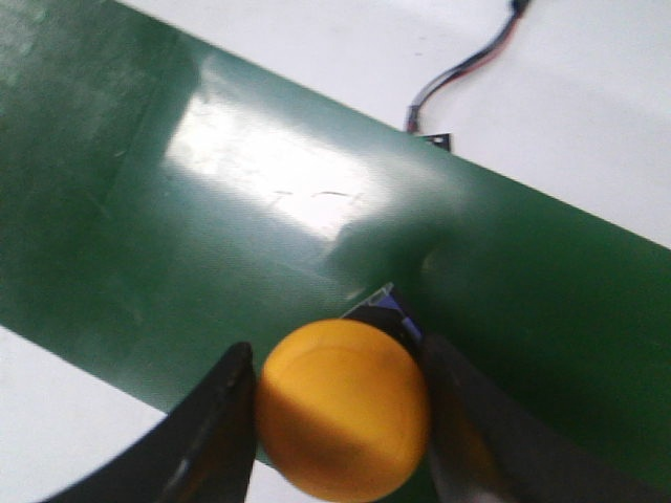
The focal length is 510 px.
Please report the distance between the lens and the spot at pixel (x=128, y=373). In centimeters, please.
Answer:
22.3 cm
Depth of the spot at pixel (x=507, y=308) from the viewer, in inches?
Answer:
8.1 in
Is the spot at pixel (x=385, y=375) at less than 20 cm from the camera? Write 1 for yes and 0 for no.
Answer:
1
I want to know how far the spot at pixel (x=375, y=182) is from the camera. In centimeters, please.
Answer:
21.0 cm
